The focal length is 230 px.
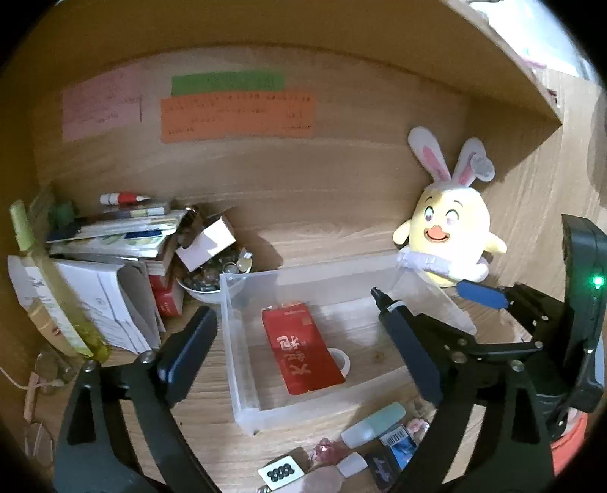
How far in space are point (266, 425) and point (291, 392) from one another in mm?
43

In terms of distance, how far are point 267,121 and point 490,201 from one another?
41.0 cm

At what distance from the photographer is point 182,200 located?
0.297 meters

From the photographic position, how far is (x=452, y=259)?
0.307m

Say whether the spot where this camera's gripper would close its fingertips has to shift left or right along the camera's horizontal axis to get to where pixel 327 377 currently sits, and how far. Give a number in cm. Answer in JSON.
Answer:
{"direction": "right", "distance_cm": 2.3}

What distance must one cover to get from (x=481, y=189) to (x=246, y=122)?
0.427 metres

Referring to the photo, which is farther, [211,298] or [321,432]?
[211,298]

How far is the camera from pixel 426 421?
17.5 cm

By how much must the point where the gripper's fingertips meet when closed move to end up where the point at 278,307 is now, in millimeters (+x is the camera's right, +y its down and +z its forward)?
(-30, 43, 149)

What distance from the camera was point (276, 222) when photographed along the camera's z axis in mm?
363

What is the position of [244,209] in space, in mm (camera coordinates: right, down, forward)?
(-88, -52, 336)

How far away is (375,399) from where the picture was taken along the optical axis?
0.681 feet

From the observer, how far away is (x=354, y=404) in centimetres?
20.3

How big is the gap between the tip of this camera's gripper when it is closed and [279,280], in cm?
14.6

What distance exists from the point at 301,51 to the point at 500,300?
0.367 meters

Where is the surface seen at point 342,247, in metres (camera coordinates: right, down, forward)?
(0.071, 0.004, 0.426)

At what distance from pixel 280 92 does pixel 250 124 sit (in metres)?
0.059

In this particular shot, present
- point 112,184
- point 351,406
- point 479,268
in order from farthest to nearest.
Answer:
point 479,268
point 112,184
point 351,406

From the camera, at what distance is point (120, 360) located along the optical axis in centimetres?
20.1

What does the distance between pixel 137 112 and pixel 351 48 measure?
28.7 cm

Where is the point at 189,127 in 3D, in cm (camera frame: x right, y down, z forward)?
(-14.8, -15.3, 25.1)

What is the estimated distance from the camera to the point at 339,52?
235 mm

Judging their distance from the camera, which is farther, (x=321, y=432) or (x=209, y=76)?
(x=209, y=76)

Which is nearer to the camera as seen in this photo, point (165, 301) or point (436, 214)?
point (165, 301)

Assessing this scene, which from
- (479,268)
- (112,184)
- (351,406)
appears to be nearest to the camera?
(351,406)

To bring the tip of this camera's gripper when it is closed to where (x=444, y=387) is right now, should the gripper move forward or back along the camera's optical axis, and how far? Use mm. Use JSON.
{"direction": "back", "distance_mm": 76}

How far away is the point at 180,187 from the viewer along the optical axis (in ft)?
0.943
